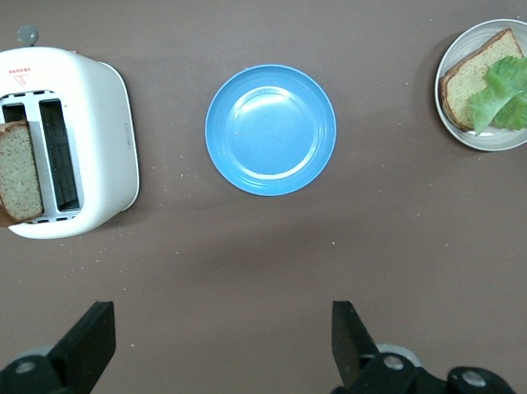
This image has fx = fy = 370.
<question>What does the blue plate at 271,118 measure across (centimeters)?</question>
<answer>19.6 cm.</answer>
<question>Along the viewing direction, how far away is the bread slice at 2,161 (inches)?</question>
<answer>14.3 in.</answer>
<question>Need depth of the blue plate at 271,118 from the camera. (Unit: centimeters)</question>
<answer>57.2 cm.</answer>
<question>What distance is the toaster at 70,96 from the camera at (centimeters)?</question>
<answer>41.2 cm.</answer>
